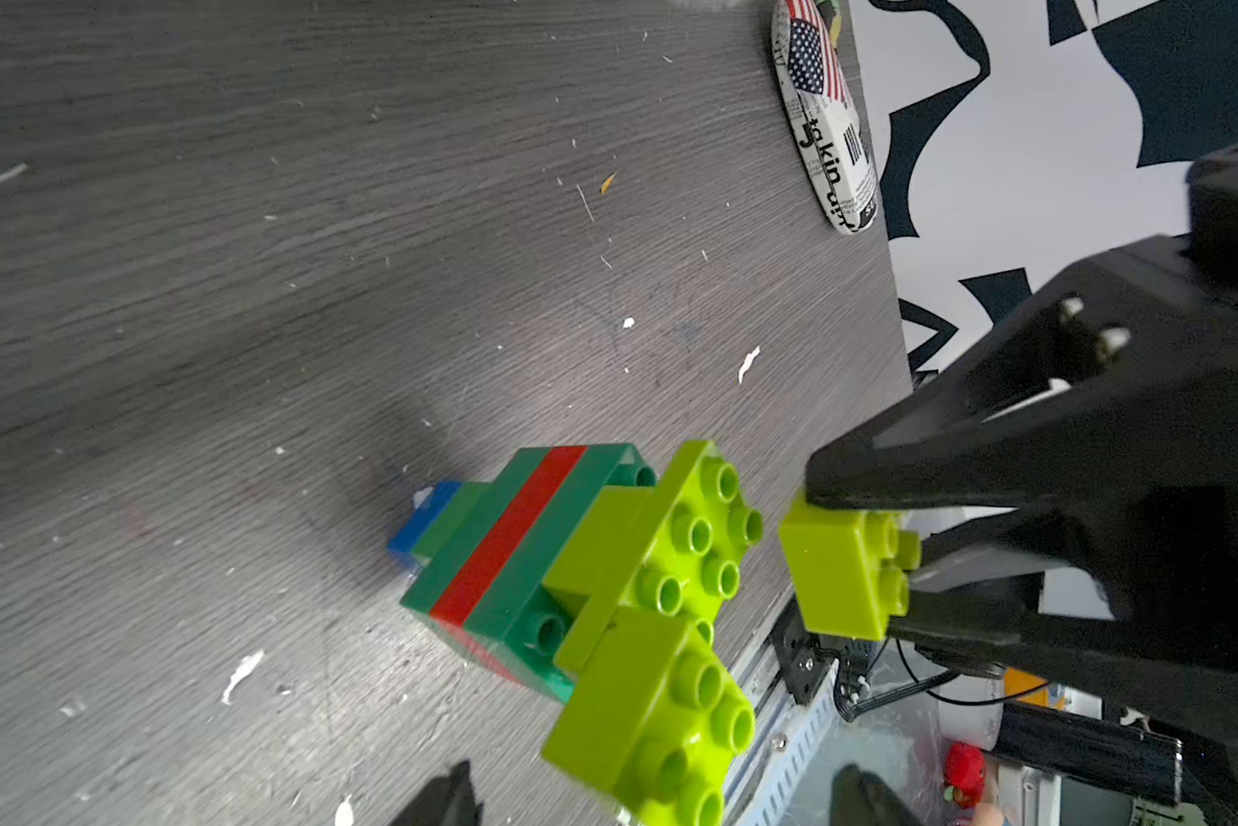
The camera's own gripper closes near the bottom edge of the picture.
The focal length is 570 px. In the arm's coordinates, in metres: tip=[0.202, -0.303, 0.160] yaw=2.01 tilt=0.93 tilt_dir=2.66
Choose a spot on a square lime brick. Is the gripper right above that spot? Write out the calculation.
Square lime brick: pixel (842, 562)
Where the gripper would land: (643, 809)
Error right in the picture ~ 0.054 m
Error up in the picture ~ 0.035 m
Picture right, in the arm's axes = (cos(yaw), sin(yaw)) = (cos(2.01), sin(2.01)) = (-0.425, 0.905)
Picture up, in the arm's axes = (-sin(yaw), cos(yaw)) = (-0.905, -0.425)
Move = error right * picture right + error up * picture up = 0.054 * (-0.425, 0.905) + 0.035 * (-0.905, -0.425) = (-0.055, 0.034) m
New position = tip + move = (0.202, -0.303) + (-0.055, 0.034) = (0.147, -0.269) m
Distance to move = sqrt((-0.055)**2 + 0.034**2) = 0.065 m
Lined up (within 0.02 m)? 0.065 >= 0.02, so no
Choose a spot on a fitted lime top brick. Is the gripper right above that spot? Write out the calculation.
Fitted lime top brick: pixel (652, 738)
Where the gripper would land: (643, 809)
Error right in the picture ~ 0.003 m
Error up in the picture ~ 0.011 m
Picture right, in the arm's axes = (cos(yaw), sin(yaw)) = (cos(2.01), sin(2.01)) = (-0.425, 0.905)
Picture up, in the arm's axes = (-sin(yaw), cos(yaw)) = (-0.905, -0.425)
Move = error right * picture right + error up * picture up = 0.003 * (-0.425, 0.905) + 0.011 * (-0.905, -0.425) = (-0.011, -0.002) m
New position = tip + move = (0.202, -0.303) + (-0.011, -0.002) = (0.191, -0.305) m
Distance to move = sqrt((-0.011)**2 + (-0.002)**2) = 0.011 m
Lined up (within 0.02 m)? 0.011 < 0.02, so yes
